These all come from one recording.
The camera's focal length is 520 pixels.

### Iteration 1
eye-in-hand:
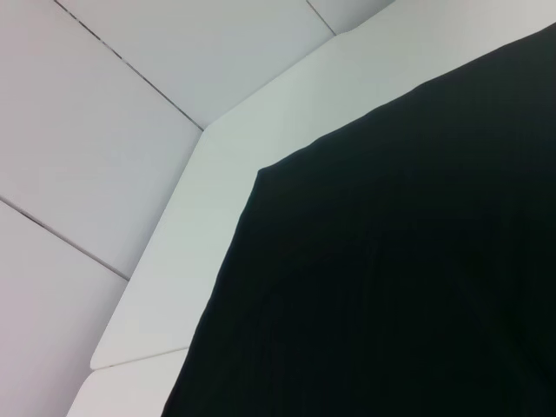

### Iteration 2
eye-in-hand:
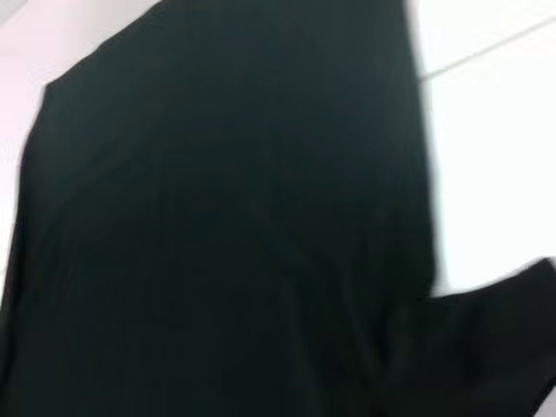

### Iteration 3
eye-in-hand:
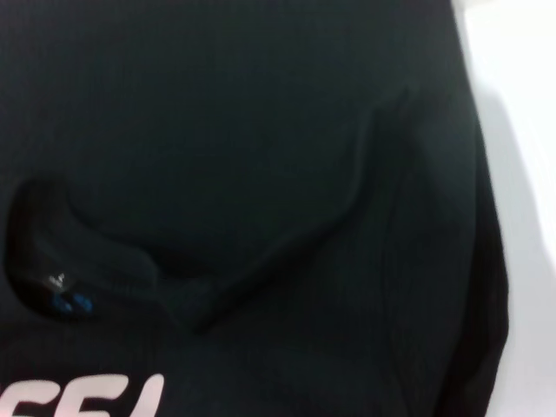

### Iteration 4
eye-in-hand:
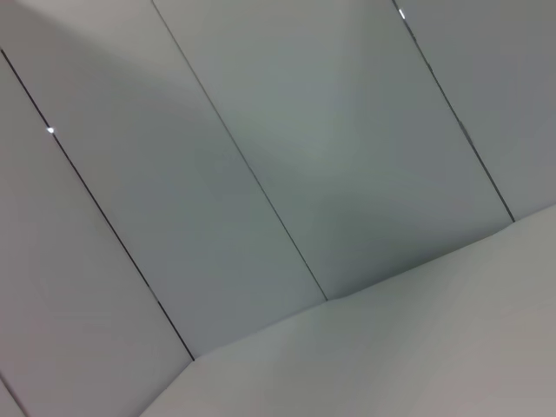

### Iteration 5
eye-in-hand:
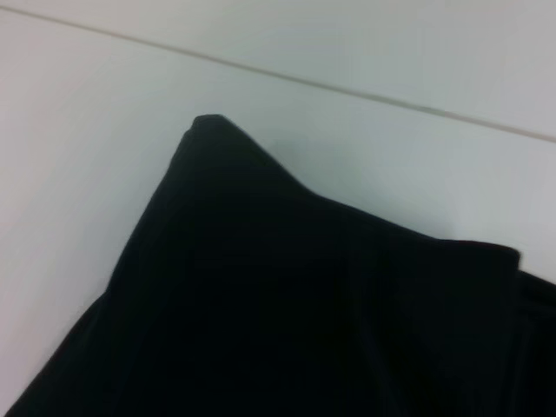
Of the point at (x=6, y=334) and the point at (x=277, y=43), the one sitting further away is the point at (x=277, y=43).
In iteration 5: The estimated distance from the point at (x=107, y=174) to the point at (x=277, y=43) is 0.145 m.
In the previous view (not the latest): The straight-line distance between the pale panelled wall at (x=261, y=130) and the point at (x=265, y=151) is 0.042 m.
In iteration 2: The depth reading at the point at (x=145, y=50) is 0.601 m.
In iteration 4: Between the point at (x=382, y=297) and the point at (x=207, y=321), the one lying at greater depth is the point at (x=207, y=321).
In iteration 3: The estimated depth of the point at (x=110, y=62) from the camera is 0.416 m.
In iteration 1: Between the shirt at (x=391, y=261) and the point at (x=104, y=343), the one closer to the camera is the shirt at (x=391, y=261).
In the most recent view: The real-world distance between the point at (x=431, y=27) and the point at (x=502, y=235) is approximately 0.156 m.
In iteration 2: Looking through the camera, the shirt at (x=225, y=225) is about 0.401 m away.
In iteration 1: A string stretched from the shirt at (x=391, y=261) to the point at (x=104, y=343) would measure 0.581 m.
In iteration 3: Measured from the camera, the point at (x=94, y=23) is 0.438 m away.
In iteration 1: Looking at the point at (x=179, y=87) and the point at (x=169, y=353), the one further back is the point at (x=179, y=87).
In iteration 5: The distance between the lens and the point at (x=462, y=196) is 0.283 m.
